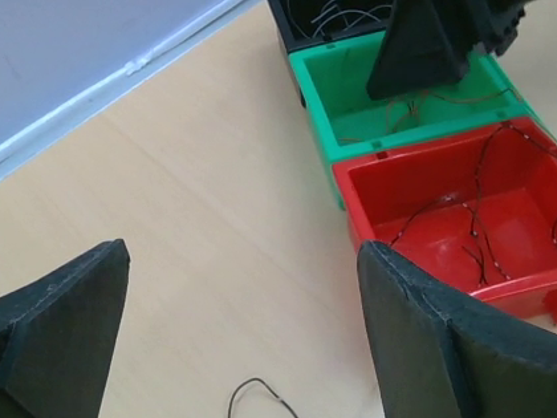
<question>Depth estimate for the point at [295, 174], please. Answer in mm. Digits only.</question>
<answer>448</answer>
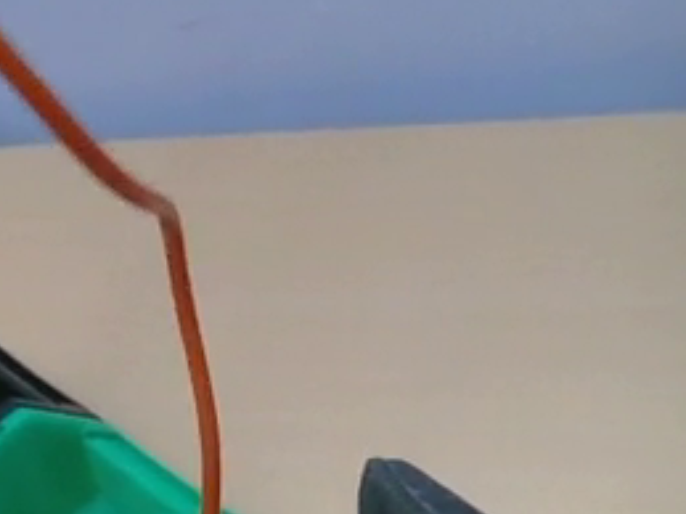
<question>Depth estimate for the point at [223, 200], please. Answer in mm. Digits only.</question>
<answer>760</answer>
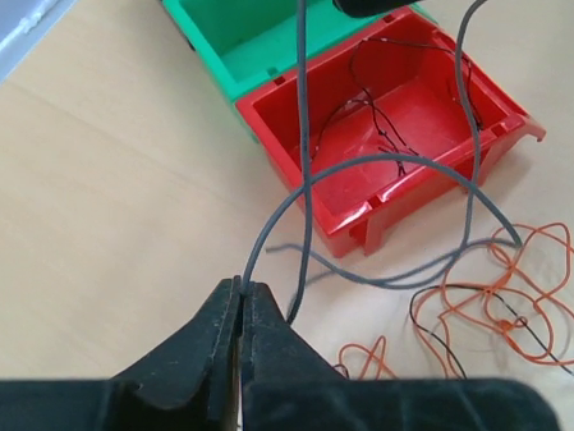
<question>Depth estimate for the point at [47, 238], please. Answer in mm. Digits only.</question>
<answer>405</answer>
